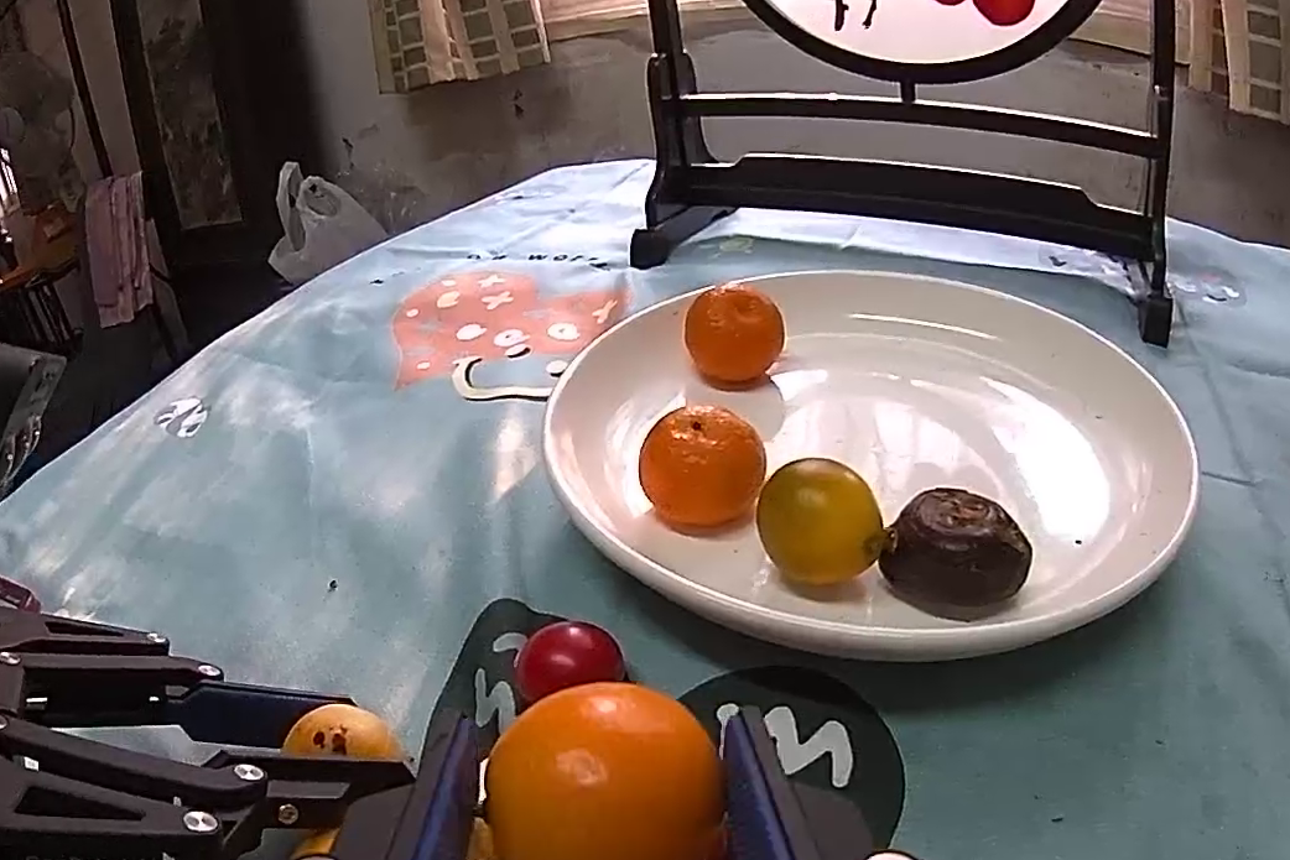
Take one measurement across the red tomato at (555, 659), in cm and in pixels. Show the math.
Actual size ~ 3.0 cm
Edges: (515, 670), (616, 644)
Size in pixels = sqrt((616 - 515)**2 + (670 - 644)**2) = 104 px
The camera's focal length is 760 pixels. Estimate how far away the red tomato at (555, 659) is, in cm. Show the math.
Distance = focal length * actual size / size in pixels = 760 * 3.0 / 104 = 21.9 cm
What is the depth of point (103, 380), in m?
1.578
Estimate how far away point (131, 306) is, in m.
1.652
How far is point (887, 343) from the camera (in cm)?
34.7
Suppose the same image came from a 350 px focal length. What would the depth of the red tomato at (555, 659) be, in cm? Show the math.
Distance = focal length * actual size / size in pixels = 350 * 3.0 / 104 = 10.1 cm
